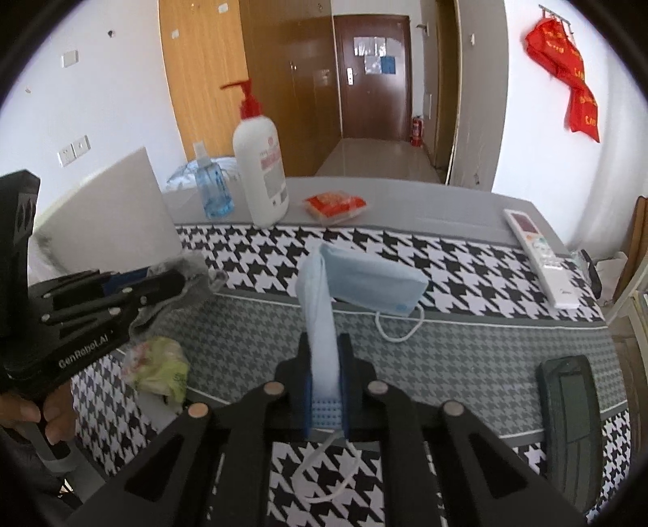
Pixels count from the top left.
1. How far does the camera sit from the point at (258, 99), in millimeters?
1106
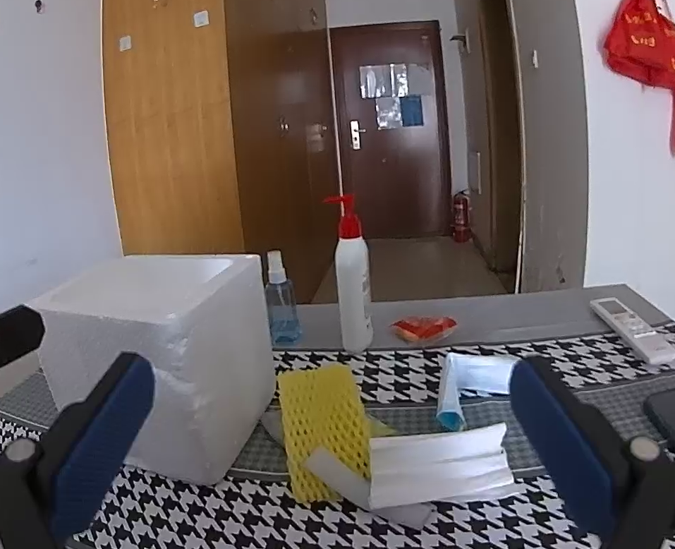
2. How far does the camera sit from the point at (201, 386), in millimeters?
315
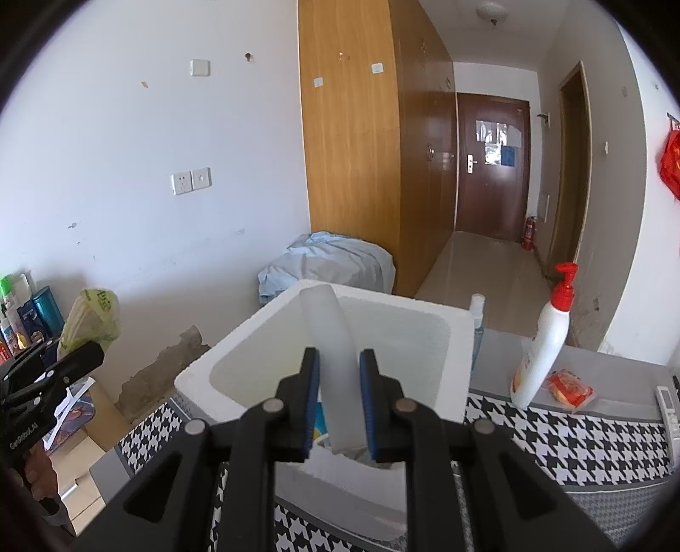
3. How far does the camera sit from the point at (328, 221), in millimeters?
1543
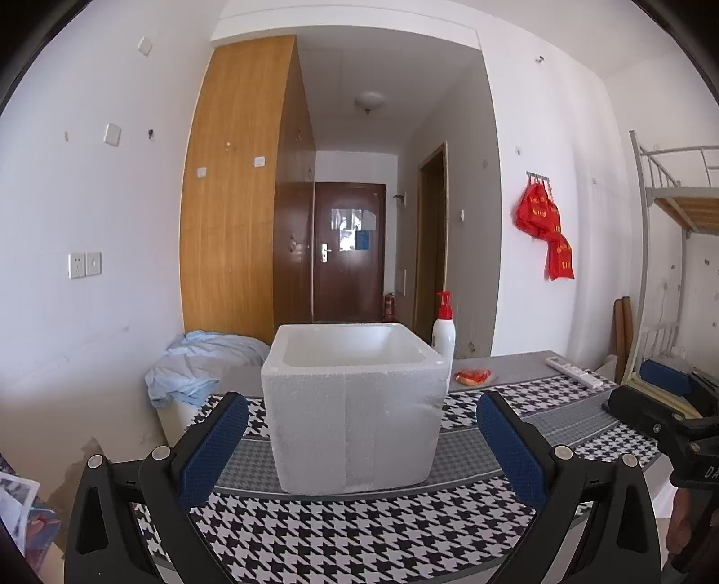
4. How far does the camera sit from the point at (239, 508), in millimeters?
228
